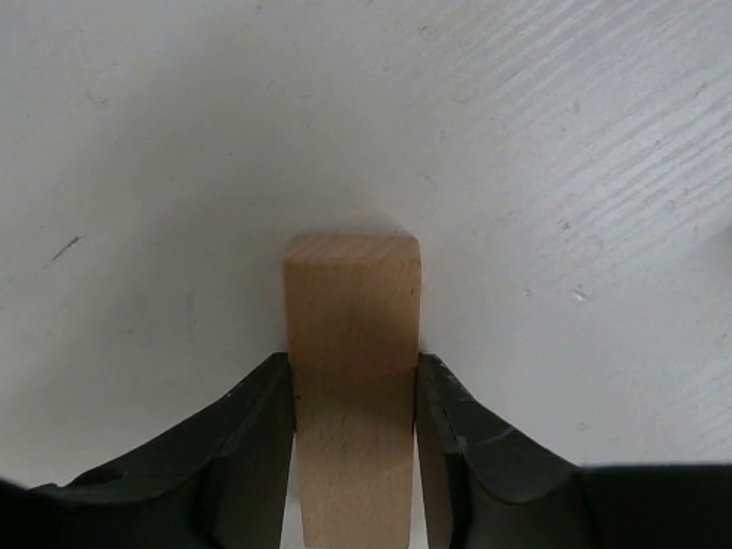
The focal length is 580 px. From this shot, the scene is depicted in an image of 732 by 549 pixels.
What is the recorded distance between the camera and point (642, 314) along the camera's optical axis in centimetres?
14.3

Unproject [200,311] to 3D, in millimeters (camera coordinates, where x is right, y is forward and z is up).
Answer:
(-41, 143, -9)

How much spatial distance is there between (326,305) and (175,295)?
0.041 meters

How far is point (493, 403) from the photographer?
0.156 metres

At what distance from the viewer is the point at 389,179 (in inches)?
5.06

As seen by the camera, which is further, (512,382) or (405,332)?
(512,382)

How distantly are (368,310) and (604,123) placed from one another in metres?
0.064

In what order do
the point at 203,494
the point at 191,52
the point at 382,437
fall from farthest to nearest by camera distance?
the point at 382,437
the point at 191,52
the point at 203,494

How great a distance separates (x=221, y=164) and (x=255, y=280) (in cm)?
2.8

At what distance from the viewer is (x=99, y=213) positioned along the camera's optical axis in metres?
0.132

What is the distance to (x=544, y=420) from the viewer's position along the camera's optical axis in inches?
6.23

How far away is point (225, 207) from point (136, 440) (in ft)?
0.249

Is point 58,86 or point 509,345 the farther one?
point 509,345

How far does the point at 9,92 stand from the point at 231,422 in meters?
0.083

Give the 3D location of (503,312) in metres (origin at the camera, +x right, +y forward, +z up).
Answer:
(0.034, 0.143, -0.010)

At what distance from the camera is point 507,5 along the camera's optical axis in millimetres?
113

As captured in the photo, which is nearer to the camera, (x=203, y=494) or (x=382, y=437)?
(x=203, y=494)

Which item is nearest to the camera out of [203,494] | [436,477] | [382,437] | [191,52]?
[203,494]

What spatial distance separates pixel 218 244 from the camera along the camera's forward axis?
135 mm

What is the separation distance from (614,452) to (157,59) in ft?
0.506

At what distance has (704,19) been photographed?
0.375 feet

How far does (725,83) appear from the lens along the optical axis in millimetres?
119

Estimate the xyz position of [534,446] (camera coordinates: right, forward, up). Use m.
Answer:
(0.025, 0.085, -0.026)
